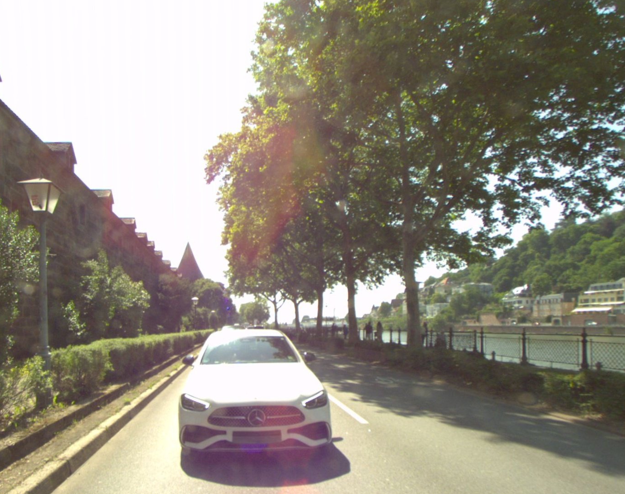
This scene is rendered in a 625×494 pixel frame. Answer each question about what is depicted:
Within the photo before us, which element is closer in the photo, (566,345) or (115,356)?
(115,356)

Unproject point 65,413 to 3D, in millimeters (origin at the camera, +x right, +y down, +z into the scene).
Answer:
(-3766, 2476, 5437)

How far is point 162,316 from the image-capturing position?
126 feet

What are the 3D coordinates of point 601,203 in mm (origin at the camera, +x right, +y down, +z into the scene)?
(11288, -1447, 20084)

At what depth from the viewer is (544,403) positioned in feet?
28.1

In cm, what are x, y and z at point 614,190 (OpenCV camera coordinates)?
(1145, -187, 1965)

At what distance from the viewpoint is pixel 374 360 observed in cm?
1803

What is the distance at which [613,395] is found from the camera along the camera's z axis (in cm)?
723

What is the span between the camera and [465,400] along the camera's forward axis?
386 inches

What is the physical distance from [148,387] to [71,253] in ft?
42.4

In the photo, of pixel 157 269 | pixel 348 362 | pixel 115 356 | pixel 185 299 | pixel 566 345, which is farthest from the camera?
pixel 157 269

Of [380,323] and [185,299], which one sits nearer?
[380,323]

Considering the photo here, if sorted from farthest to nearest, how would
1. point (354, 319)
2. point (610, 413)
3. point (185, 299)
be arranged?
point (185, 299)
point (354, 319)
point (610, 413)

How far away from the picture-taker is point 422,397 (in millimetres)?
9821

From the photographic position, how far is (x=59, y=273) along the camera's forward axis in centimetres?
1720

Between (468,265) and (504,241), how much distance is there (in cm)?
404

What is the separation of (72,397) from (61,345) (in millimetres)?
10232

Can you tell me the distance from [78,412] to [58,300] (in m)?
10.9

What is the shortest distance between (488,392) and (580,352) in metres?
5.01

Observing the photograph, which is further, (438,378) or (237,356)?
(438,378)

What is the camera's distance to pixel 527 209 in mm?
22280

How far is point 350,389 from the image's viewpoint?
1049cm

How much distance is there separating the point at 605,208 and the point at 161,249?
47.5m
